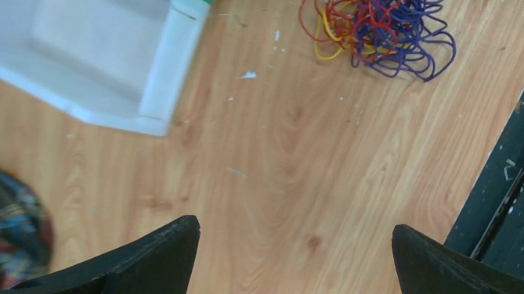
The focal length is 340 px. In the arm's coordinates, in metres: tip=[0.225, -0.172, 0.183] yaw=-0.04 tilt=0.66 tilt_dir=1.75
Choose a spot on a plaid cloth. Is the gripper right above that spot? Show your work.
Plaid cloth: at (5, 227)
Where the gripper would land: (327, 163)
Gap right in the picture ≈ -0.348 m
Gap up in the picture ≈ -0.083 m
Picture right, in the arm's axes = (cos(yaw), sin(yaw)) = (cos(-0.04), sin(-0.04)) = (0.999, -0.040)
Picture up, in the arm's axes = (-sin(yaw), cos(yaw)) = (0.040, 0.999)
Move = gap right × picture right + gap up × picture up = -0.348 × (0.999, -0.040) + (-0.083) × (0.040, 0.999) = (-0.351, -0.069) m
Target = tip + move = (0.225, -0.172) + (-0.351, -0.069) = (-0.126, -0.241) m
Distance to move = √((-0.351)² + (-0.069)²) = 0.358 m
Lined up (within 0.02 m)? 0.358 ≥ 0.02, so no
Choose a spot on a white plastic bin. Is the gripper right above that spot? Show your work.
White plastic bin: at (95, 51)
Where the gripper would land: (327, 163)
Gap right in the picture ≈ -0.228 m
Gap up in the picture ≈ 0.100 m
Picture right, in the arm's axes = (cos(yaw), sin(yaw)) = (cos(-0.04), sin(-0.04)) = (0.999, -0.040)
Picture up, in the arm's axes = (-sin(yaw), cos(yaw)) = (0.040, 0.999)
Move = gap right × picture right + gap up × picture up = -0.228 × (0.999, -0.040) + 0.100 × (0.040, 0.999) = (-0.224, 0.109) m
Target = tip + move = (0.225, -0.172) + (-0.224, 0.109) = (0.001, -0.063) m
Distance to move = √((-0.224)² + 0.109²) = 0.249 m
Lined up (within 0.02 m)? 0.249 ≥ 0.02, so no
